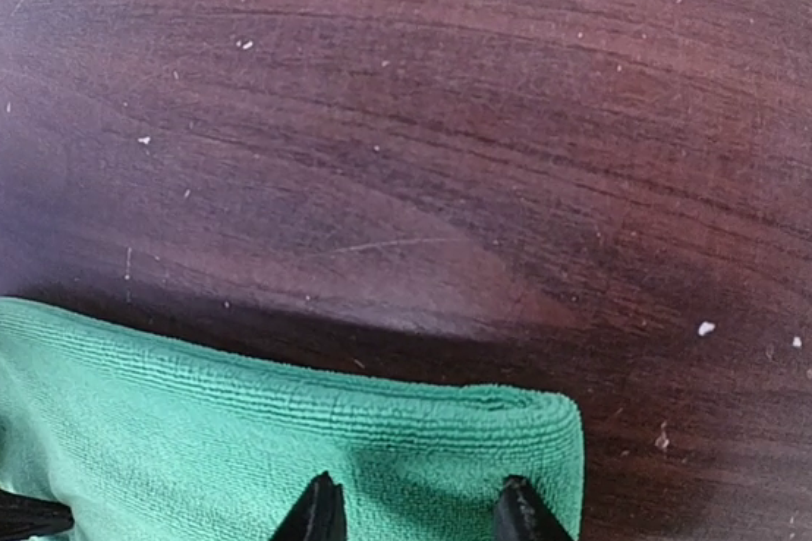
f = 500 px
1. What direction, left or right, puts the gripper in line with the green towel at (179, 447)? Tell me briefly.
Left for the green towel at (179, 447).
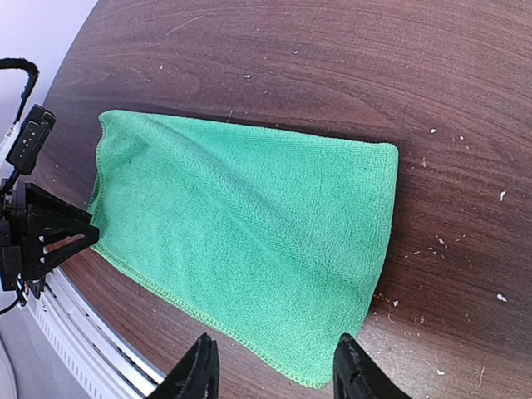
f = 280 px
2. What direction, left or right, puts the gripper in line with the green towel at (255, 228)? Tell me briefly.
Left for the green towel at (255, 228).
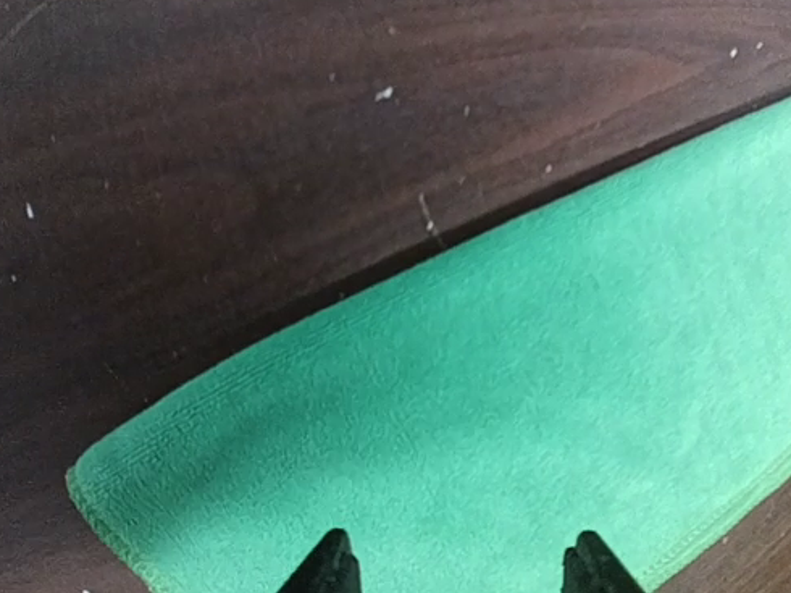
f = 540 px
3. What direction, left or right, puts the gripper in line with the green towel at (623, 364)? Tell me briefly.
Right for the green towel at (623, 364).
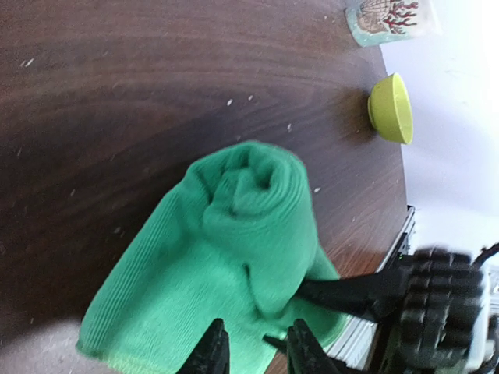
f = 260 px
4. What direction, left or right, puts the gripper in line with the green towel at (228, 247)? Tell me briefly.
Left for the green towel at (228, 247).
